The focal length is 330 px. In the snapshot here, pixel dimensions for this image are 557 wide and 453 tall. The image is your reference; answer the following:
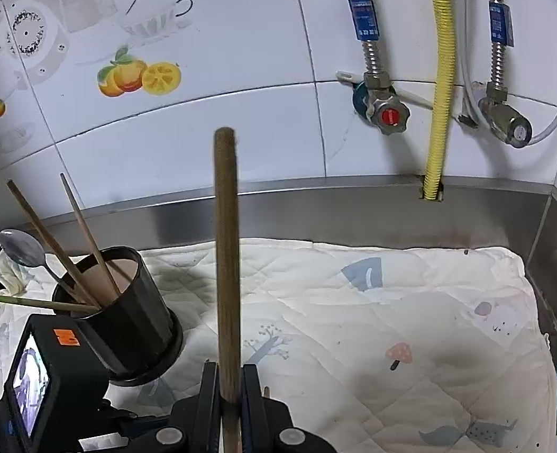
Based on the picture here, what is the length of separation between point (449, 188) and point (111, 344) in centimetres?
38.6

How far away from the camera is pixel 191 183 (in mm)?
380

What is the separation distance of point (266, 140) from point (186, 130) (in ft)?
0.293

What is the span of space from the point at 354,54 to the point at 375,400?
0.323m

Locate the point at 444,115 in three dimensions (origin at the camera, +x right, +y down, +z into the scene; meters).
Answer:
(0.172, -0.119, 0.289)

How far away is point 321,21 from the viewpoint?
0.881 feet

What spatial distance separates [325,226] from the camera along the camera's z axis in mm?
370

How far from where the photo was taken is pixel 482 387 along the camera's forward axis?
9.03 inches

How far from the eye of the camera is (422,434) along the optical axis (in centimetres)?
21.3

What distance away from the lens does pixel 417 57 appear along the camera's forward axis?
0.905 ft

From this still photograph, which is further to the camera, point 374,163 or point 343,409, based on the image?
point 374,163

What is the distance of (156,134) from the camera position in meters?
0.344

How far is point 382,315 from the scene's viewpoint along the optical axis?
0.323 metres

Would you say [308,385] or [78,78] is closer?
[308,385]

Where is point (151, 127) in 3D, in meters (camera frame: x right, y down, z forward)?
(-0.140, -0.119, 0.340)

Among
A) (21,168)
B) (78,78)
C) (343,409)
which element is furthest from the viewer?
(21,168)

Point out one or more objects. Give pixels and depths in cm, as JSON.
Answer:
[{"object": "holder", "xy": [130, 323], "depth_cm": 25.8}]

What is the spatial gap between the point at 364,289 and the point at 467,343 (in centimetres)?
13.2
